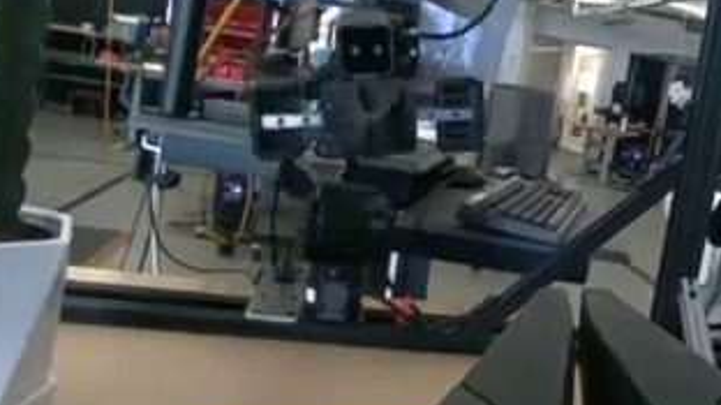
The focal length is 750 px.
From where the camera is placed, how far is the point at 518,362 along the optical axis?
3.04 inches

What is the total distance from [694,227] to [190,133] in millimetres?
837

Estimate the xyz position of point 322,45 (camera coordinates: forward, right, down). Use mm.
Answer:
(637, -29, -131)

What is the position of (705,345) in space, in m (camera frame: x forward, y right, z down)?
(0.751, 0.369, 0.155)

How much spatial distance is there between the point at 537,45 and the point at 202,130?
462.4 cm

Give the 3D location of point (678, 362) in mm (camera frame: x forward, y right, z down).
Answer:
(75, 34, 17)

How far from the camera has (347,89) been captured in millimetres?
600

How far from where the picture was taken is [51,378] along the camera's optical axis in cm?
60.0

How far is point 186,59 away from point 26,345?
855 millimetres

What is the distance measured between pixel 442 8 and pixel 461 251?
46.3cm

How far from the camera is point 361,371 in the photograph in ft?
2.40

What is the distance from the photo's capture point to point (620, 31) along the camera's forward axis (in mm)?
5349

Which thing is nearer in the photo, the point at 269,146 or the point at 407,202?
the point at 269,146

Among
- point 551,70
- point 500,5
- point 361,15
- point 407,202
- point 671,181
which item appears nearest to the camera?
point 361,15

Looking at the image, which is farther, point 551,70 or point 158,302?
point 551,70

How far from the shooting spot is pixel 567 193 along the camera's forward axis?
5.004 feet

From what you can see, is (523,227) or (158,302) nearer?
(158,302)

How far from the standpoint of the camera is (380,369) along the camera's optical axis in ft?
2.44

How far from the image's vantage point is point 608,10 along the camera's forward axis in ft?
17.53

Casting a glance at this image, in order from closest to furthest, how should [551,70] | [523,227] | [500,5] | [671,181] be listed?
[671,181] < [523,227] < [500,5] < [551,70]

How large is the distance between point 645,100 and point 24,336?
5.34 m

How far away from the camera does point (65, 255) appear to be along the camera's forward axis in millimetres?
544

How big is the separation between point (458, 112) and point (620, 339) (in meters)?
0.55
